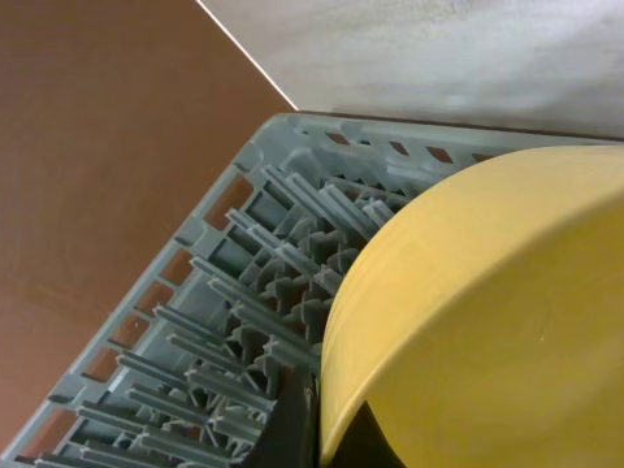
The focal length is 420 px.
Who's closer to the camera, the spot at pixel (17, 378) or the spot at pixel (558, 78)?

spot at pixel (558, 78)

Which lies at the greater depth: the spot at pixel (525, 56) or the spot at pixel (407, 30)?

spot at pixel (407, 30)

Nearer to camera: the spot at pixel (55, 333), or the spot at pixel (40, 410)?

spot at pixel (40, 410)

